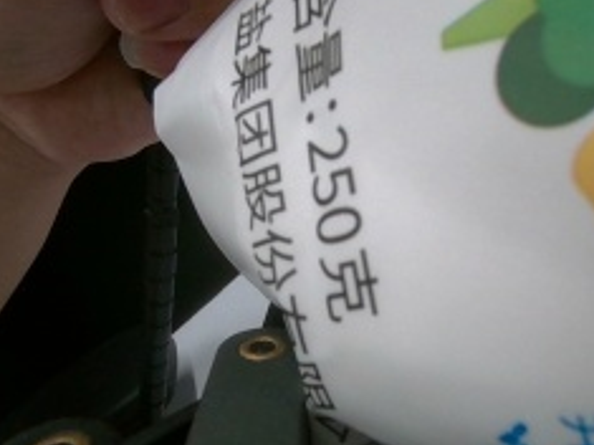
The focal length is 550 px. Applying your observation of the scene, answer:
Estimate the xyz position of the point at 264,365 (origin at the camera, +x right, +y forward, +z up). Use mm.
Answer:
(-5, 87, -22)

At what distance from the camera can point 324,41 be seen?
68mm

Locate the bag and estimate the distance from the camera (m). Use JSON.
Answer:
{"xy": [590, 206], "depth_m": 0.048}

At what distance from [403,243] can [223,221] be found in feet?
0.103

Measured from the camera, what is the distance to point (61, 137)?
137 mm

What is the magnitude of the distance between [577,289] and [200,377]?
33.0 centimetres

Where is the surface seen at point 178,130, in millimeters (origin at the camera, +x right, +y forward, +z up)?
(-18, 90, 14)

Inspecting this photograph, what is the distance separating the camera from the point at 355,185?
0.064 meters

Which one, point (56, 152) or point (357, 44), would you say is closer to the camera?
point (357, 44)

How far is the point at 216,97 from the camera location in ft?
0.268

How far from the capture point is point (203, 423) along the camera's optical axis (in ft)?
0.245

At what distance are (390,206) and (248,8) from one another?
0.123 feet

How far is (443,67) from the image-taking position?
5.7 cm

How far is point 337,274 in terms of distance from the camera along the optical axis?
0.222 feet

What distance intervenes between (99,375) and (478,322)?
32.1 cm

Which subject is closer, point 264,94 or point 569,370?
point 569,370

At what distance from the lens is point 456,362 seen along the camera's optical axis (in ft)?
0.193

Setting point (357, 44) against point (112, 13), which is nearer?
point (357, 44)
